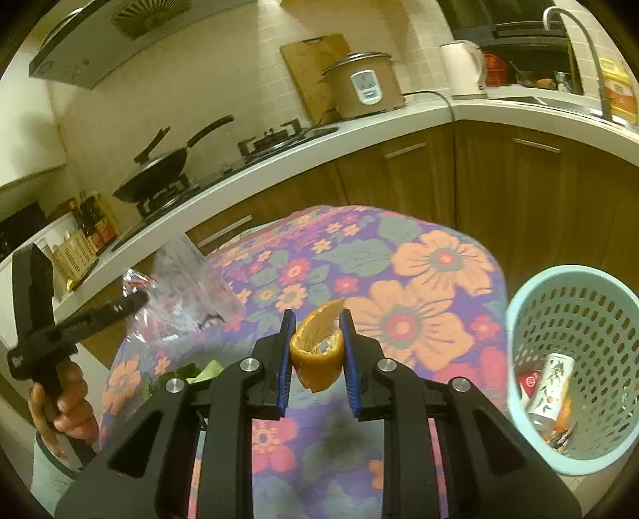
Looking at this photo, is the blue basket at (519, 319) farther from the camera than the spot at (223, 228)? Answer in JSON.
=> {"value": false}
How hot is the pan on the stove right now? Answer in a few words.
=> Can't tell from the photo
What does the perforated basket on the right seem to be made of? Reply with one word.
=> Plastic
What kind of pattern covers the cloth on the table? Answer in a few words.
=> Large colourful flowers and leaves
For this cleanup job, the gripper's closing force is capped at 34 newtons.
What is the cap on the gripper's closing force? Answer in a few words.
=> 34 newtons
